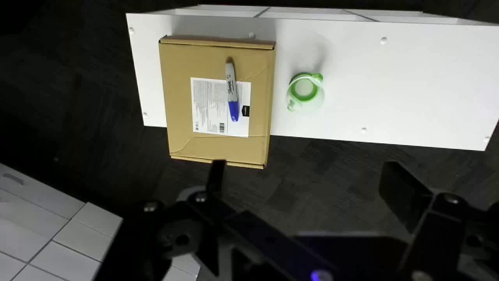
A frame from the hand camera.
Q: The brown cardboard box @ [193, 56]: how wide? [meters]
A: Approx. 0.253 meters.
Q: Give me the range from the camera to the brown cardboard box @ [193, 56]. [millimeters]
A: Approx. 625 millimeters.
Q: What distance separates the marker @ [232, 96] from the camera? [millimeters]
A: Approx. 649 millimeters.
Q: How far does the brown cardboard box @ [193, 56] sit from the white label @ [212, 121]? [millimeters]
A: Approx. 157 millimeters.
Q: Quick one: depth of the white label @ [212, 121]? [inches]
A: Approx. 27.2 inches.
